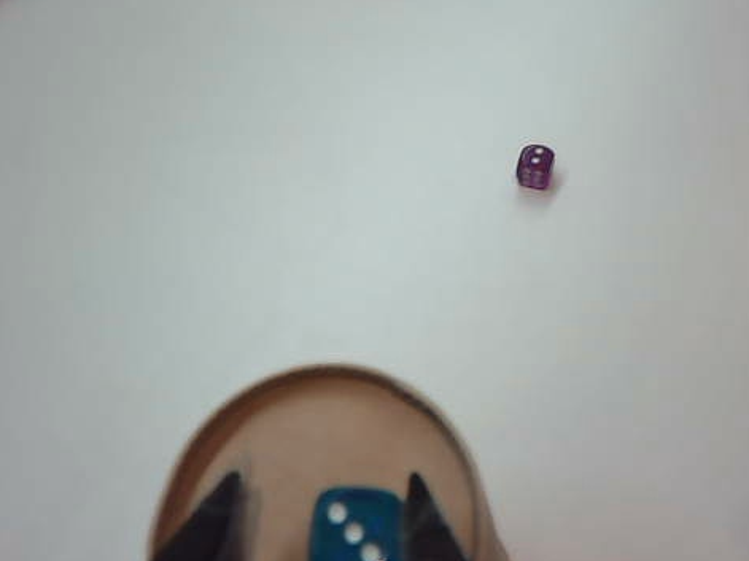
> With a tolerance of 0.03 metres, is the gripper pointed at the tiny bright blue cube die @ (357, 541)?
Yes
